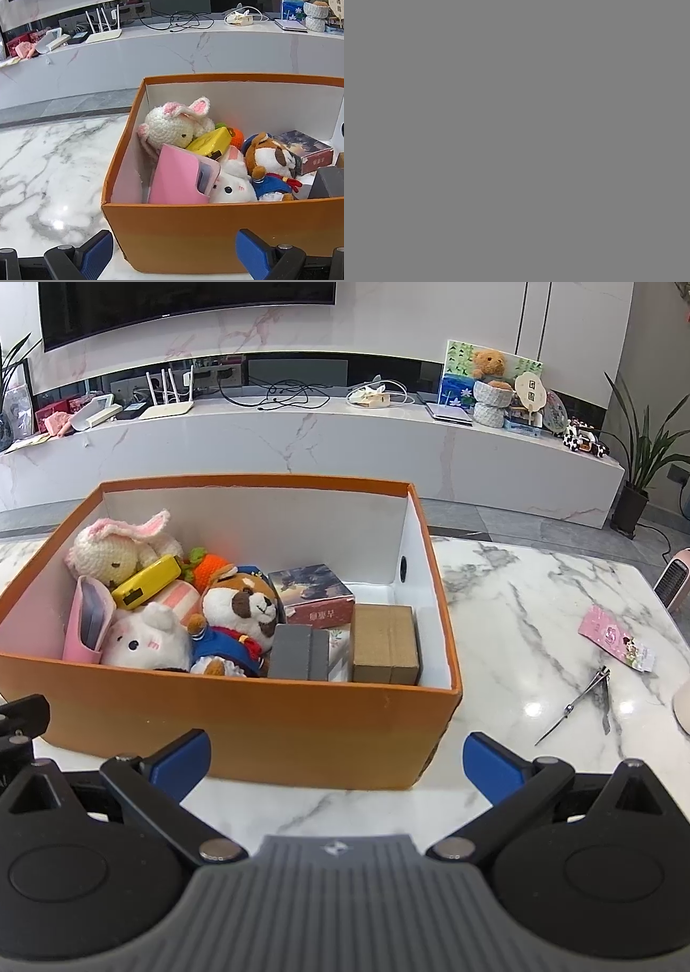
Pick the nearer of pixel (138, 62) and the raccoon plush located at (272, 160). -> The raccoon plush located at (272, 160).
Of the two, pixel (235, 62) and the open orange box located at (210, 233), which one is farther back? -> Pixel (235, 62).
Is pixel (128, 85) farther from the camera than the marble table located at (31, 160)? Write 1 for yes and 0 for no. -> 1
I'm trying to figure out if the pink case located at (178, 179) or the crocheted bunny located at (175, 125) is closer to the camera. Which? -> The pink case.
